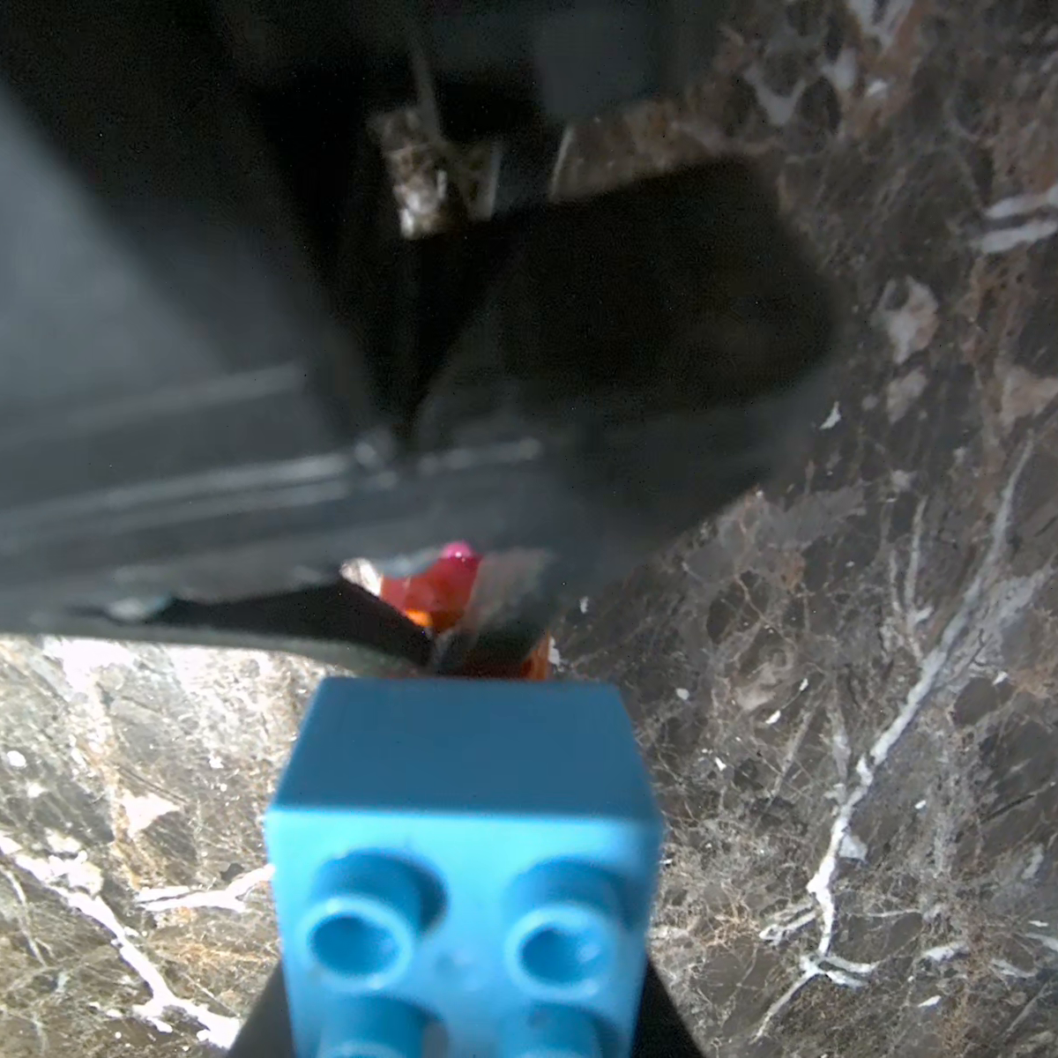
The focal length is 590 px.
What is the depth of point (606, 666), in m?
0.16
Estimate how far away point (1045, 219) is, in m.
0.12
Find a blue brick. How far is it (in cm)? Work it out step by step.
Position in the image: (465, 821)
Opposite edges: (275, 868), (656, 868)
Span in pixels = 656 − 275 = 381 px
Actual span ≈ 3.1 cm
Depth = focal length × actual span ÷ span in pixels = 590 × 3.1 ÷ 381 = 4.8 cm
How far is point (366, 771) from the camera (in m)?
0.05
